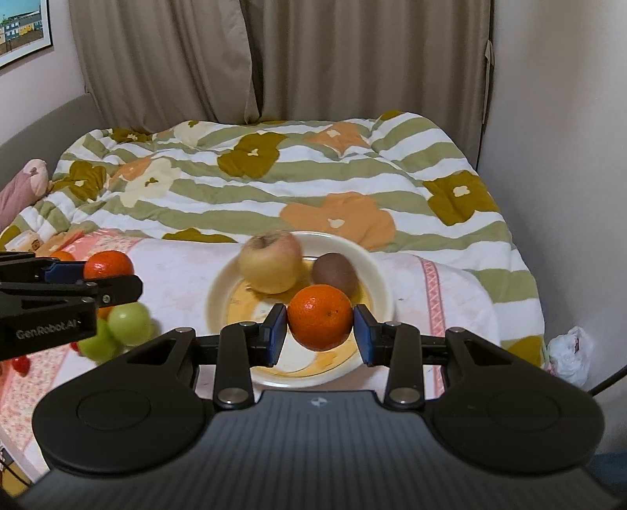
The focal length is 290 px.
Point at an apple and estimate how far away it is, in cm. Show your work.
Pixel: (270, 262)
Edges: (240, 271), (303, 255)
Size in the image = √((303 − 240)² + (271 − 255)²) = 65 px
True size ≈ 7.1 cm
Depth = focal length × true size / size in the image = 290 × 7.1 / 65 = 31.7 cm
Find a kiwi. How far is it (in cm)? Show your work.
Pixel: (336, 273)
Edges: (313, 263), (358, 282)
Size in the image = √((358 − 313)² + (282 − 263)²) = 49 px
True size ≈ 5.5 cm
Depth = focal length × true size / size in the image = 290 × 5.5 / 49 = 32.6 cm
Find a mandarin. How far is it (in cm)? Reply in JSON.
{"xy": [320, 317], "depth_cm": 12.4}
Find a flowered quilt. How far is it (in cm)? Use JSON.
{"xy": [314, 184], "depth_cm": 82.7}
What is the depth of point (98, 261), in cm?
16.2
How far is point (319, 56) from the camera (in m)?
1.109
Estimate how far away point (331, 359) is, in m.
0.271
